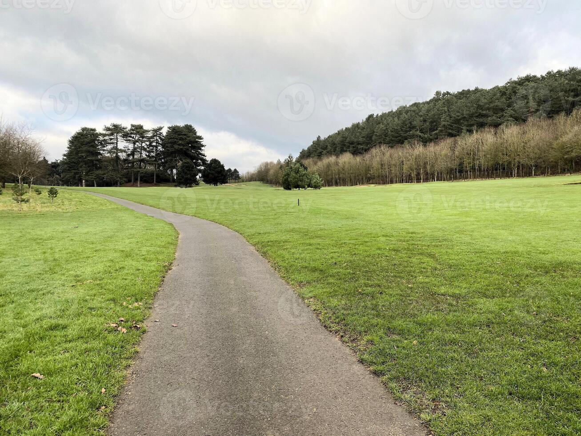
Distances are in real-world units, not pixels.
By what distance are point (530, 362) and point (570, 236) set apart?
12454 millimetres

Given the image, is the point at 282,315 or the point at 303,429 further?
the point at 282,315

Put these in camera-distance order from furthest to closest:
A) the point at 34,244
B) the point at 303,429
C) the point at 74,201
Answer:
the point at 74,201 → the point at 34,244 → the point at 303,429

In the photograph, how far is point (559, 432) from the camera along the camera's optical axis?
306cm

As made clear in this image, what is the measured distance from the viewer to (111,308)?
642 centimetres

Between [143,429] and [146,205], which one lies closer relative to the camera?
[143,429]

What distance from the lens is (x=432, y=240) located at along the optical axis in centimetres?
1292

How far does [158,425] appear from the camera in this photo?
3326 millimetres

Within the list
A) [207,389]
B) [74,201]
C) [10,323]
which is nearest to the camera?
[207,389]

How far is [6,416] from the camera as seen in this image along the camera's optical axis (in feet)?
11.1

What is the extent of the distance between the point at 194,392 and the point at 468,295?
6459mm

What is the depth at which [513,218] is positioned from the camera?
60.2 feet

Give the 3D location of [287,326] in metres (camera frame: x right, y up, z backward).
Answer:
(-0.06, -2.26, -5.68)

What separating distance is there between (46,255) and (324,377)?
12223 millimetres

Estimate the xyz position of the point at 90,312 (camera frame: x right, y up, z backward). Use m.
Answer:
(-4.51, -2.14, -6.17)

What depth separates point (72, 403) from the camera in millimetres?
3592

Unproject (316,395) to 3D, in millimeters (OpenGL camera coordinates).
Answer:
(360, -2438, -3756)

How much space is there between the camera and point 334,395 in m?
3.75

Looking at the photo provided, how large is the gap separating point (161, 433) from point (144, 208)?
1290 inches

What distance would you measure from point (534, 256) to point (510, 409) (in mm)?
8492

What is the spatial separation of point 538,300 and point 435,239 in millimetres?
6880

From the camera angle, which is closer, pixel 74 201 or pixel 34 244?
pixel 34 244

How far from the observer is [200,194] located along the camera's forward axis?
51438 mm
